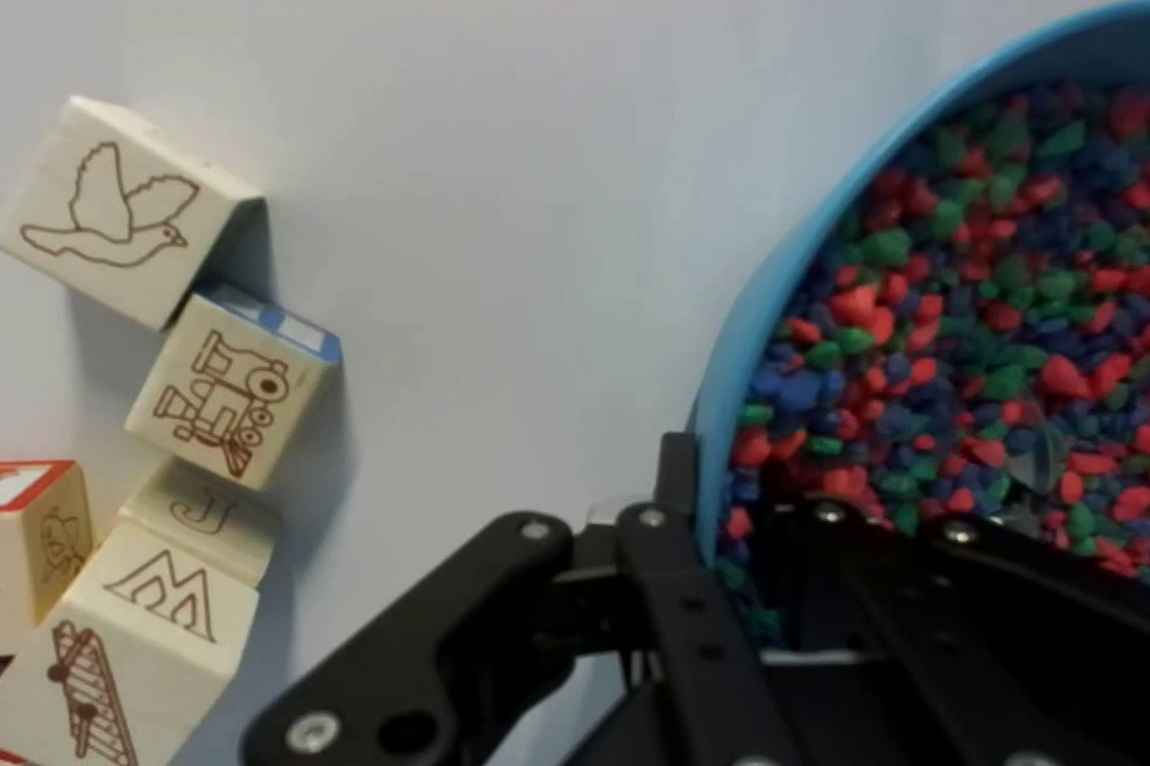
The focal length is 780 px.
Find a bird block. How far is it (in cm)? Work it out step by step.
Location: (125, 205)
Edges: (81, 291), (168, 142)
Size in the image = √((168 - 81)² + (291 - 142)²) = 173 px
True size ≈ 3.1 cm
Distance from the camera = focal length × true size / size in the image = 780 × 3.1 / 173 = 14.0 cm
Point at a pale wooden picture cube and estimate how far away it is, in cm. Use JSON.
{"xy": [248, 360], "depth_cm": 15.0}
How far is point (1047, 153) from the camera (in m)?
0.157
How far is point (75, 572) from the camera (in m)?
0.171
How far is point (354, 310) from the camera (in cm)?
17.8
